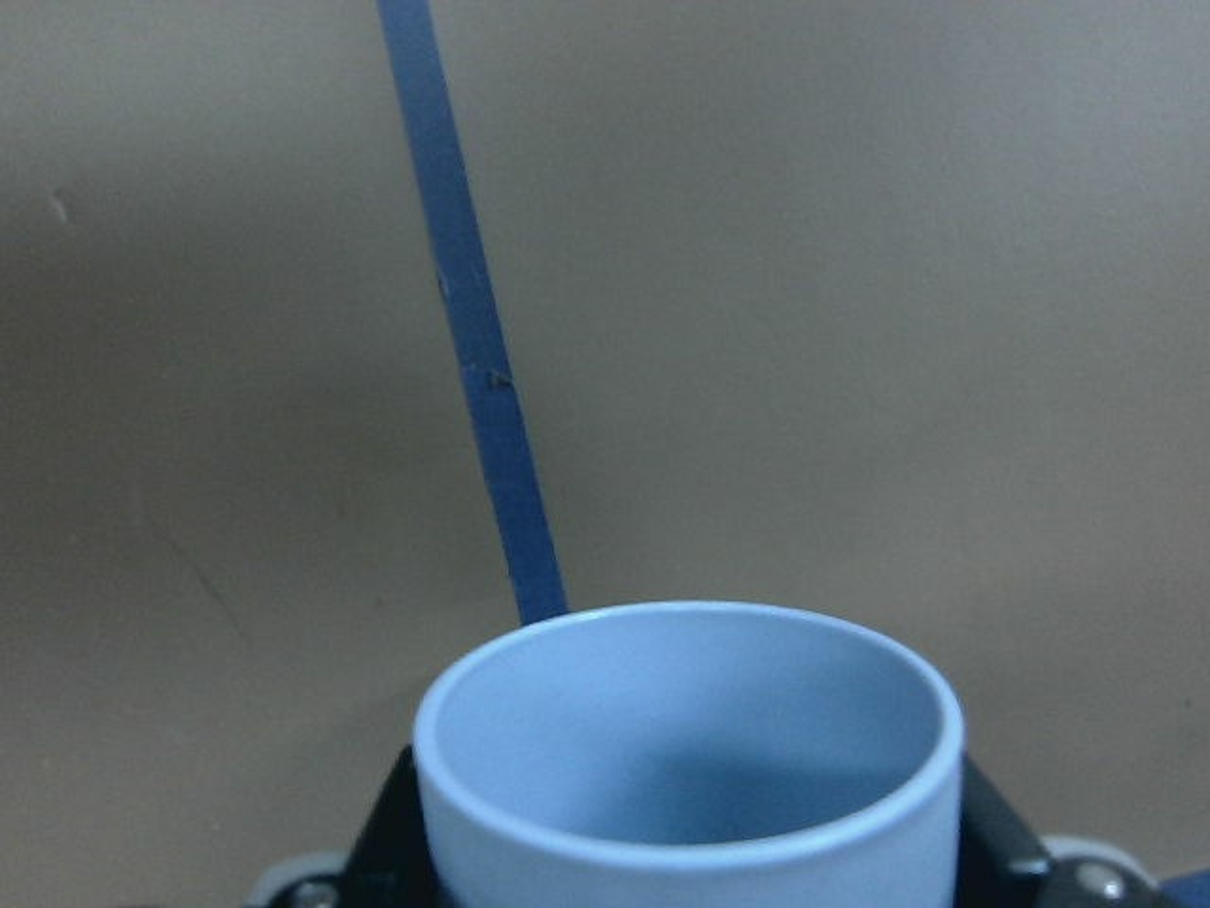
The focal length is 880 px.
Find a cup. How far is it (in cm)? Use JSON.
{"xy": [653, 755], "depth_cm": 16.3}
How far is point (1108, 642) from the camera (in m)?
0.188
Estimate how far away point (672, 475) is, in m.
0.181
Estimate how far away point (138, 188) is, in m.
0.172
